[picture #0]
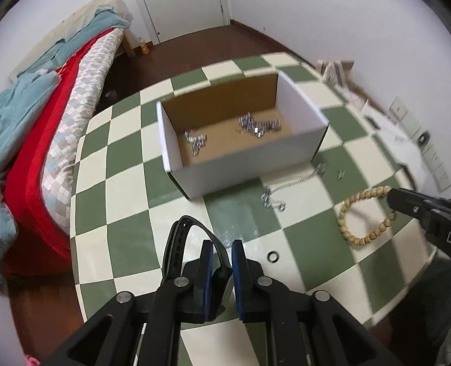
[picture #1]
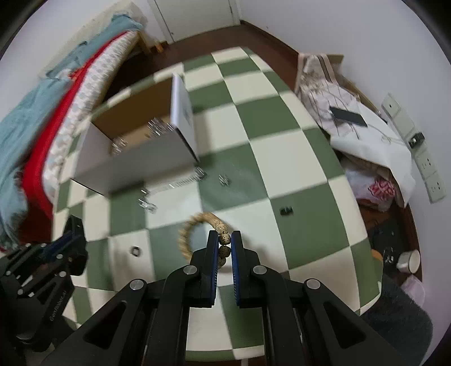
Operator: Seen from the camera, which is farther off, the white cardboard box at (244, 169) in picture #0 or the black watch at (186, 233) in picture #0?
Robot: the white cardboard box
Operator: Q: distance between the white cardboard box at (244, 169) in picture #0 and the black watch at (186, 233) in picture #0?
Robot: 10.3 cm
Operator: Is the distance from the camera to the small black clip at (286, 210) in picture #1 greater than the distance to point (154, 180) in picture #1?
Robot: no
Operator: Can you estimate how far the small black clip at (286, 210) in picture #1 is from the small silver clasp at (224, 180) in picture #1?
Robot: 7.7 cm
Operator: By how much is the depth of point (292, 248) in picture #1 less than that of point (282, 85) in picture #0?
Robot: 7.5 cm
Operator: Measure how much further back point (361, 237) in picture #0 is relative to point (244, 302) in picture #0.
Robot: 11.8 cm
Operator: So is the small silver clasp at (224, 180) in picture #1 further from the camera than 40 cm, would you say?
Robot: no
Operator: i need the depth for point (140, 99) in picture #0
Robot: 35.1 cm
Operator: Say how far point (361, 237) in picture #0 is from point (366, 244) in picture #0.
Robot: 1.7 cm
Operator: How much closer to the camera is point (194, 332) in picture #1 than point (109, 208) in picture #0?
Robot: 9.5 cm
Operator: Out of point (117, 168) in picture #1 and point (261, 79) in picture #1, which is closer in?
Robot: point (117, 168) in picture #1
